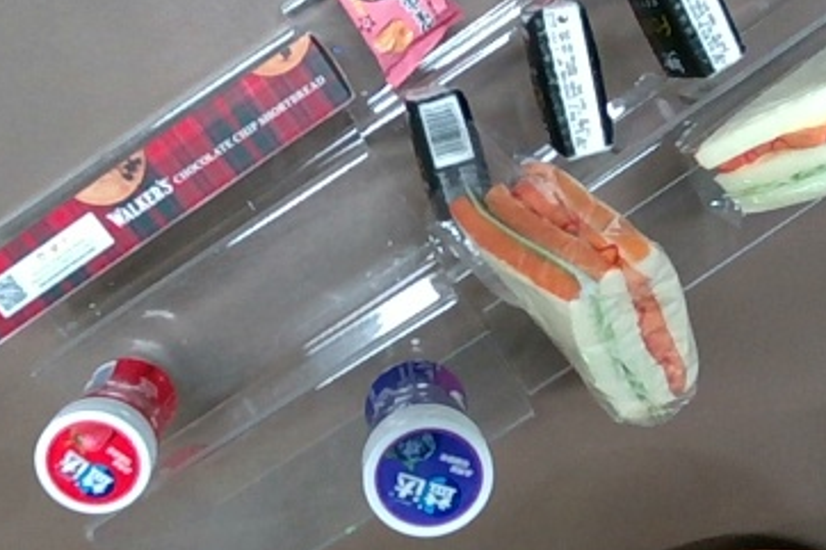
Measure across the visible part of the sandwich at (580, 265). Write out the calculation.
Physical size: about 13.8 cm
Endpoints: (511, 184), (690, 395)
Size in pixels = sqrt((690 - 511)^2 + (395 - 184)^2) = 277 px
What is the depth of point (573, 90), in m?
0.425
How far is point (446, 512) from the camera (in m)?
0.373
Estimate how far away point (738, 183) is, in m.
0.423
